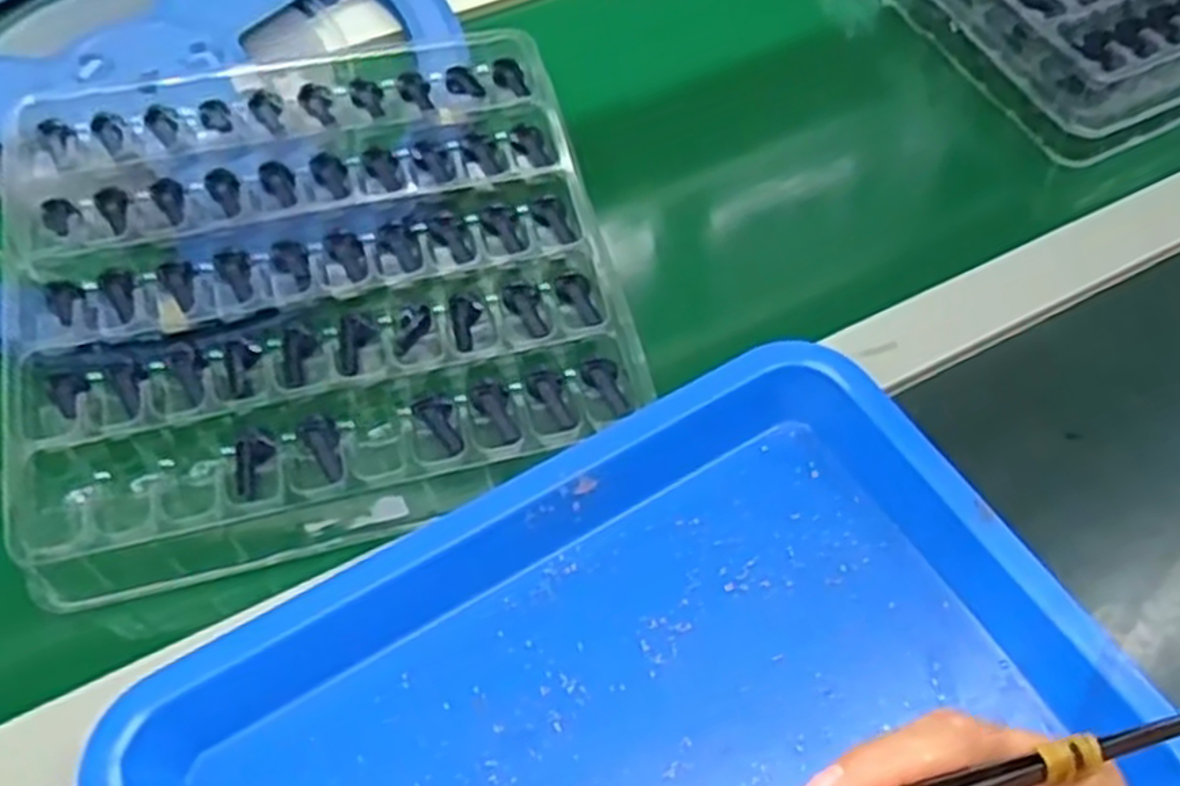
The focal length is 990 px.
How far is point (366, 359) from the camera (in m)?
0.439
